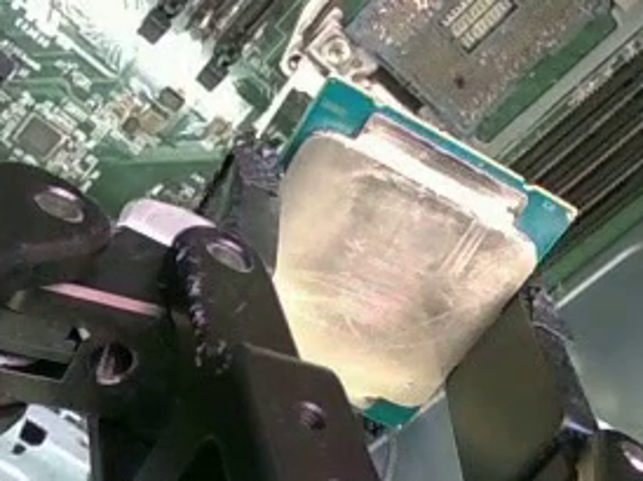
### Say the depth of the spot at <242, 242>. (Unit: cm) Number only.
11.9

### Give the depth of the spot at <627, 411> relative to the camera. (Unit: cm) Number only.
26.0

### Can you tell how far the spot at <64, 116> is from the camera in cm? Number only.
29.7

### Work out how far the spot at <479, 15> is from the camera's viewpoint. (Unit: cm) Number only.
27.5

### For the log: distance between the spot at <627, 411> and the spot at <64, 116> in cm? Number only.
19.2

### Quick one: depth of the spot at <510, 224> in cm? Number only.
14.4

